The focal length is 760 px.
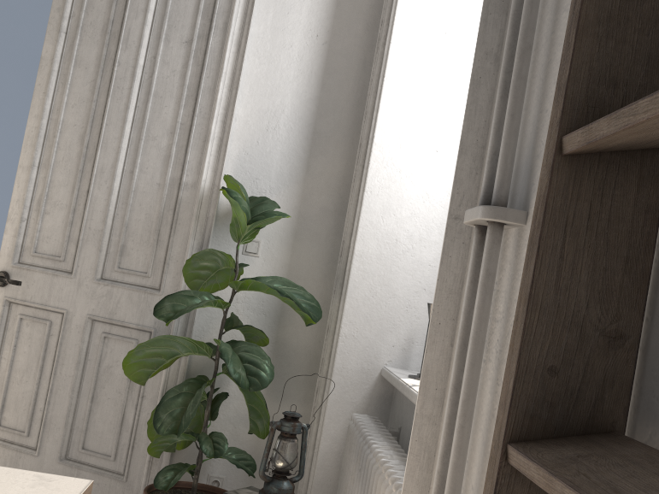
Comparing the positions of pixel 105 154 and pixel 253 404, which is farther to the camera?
pixel 105 154

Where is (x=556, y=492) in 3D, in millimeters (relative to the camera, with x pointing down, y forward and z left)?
(166, 513, -153)

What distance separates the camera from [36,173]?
381 centimetres

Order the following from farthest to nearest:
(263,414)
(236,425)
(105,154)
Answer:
(105,154), (236,425), (263,414)

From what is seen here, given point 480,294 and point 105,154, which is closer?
point 480,294

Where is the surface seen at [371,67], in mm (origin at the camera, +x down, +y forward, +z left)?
(-848, 3575, -199)

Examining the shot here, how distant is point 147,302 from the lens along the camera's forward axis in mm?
3517

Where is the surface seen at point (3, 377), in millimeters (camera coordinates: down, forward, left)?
(638, 3745, 1596)

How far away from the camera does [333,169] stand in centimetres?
354

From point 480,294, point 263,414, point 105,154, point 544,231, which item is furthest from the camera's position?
point 105,154

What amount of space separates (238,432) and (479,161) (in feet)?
8.13

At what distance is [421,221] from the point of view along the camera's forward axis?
319 centimetres

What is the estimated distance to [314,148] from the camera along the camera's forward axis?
3537 mm

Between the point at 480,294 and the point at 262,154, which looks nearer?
the point at 480,294

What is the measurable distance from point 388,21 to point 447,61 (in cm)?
32

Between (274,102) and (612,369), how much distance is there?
3047 millimetres

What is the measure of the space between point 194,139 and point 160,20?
65 cm

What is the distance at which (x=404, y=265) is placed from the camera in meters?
3.18

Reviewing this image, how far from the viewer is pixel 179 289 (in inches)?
136

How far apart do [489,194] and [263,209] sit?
2156 mm

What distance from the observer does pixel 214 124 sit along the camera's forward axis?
3497 millimetres

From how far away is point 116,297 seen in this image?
3.57 metres

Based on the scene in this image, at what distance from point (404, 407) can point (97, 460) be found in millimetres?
1544
